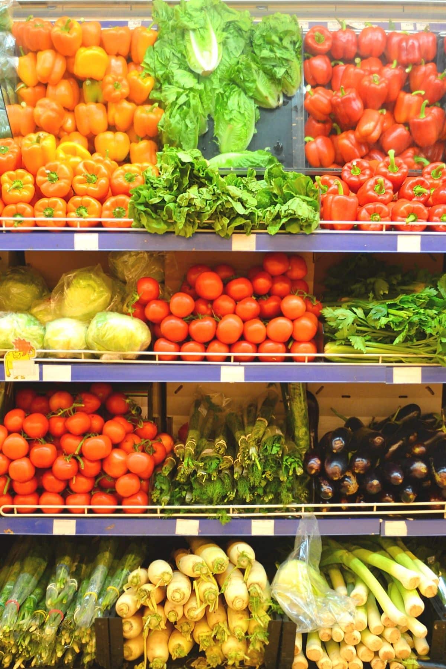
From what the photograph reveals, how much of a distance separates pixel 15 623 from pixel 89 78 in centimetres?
252

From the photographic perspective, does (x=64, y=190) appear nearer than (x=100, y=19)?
Yes

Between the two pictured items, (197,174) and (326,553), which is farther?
(326,553)

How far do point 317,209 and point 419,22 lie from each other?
1.44 metres

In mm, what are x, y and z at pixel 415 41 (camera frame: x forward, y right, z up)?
(2414, 960, 1462)

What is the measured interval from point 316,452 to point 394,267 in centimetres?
98

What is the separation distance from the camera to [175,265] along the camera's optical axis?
253 centimetres

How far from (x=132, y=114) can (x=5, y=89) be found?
65 centimetres

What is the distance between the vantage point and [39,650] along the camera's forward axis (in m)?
2.03

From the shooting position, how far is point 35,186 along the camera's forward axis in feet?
7.29

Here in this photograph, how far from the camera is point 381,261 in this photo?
96.1 inches

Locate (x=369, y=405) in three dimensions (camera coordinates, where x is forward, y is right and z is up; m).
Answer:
(2.72, 0.82, -0.40)

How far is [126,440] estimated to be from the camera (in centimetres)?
227

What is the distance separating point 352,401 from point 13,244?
6.20 ft

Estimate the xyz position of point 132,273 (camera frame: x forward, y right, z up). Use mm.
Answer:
(2396, -448, 301)

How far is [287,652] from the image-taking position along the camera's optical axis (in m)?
2.05

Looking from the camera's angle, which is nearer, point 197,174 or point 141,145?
point 197,174

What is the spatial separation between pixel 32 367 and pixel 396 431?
177 cm

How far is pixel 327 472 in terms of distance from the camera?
2244 mm

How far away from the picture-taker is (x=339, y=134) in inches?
97.2

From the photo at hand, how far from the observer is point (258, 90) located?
244 centimetres
